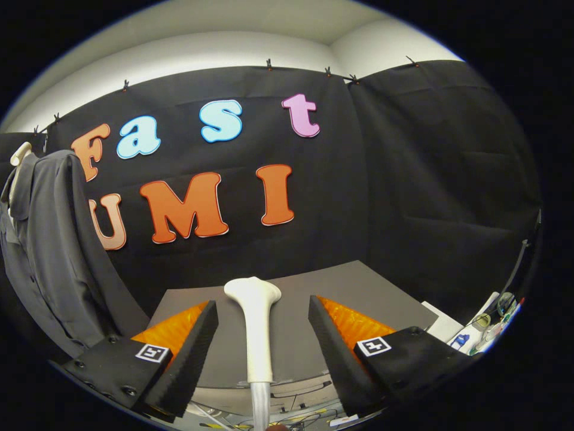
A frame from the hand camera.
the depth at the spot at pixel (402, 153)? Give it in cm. That's 83.3 centimeters.
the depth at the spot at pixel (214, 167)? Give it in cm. That's 77.0 centimeters.
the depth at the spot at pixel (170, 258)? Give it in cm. That's 72.3 centimeters.
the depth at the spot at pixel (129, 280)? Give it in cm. That's 65.0 centimeters.
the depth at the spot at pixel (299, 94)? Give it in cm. That's 86.2 centimeters.
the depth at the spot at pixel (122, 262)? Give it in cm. That's 62.8 centimeters.
